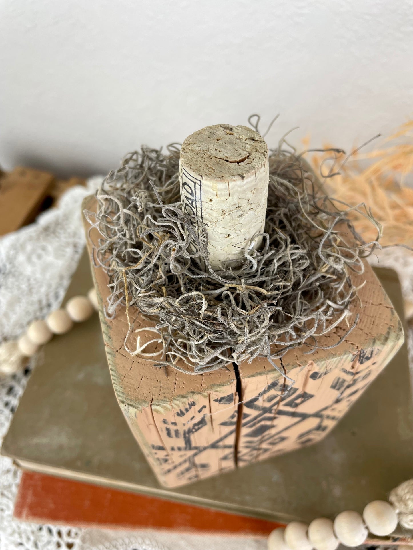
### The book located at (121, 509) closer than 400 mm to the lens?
yes

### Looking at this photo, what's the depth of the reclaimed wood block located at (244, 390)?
around 174 mm

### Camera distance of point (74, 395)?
around 258 mm

